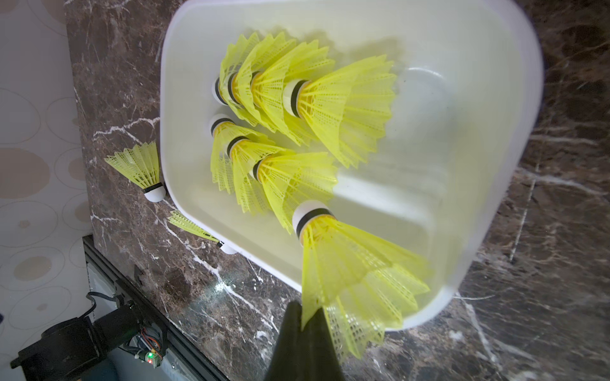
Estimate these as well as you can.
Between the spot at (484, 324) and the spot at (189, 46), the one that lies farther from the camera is the spot at (189, 46).
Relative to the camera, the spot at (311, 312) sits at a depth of 83 mm.
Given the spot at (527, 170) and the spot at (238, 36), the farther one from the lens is the spot at (238, 36).
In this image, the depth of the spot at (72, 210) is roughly 558 mm.
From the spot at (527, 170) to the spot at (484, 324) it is 103 mm.
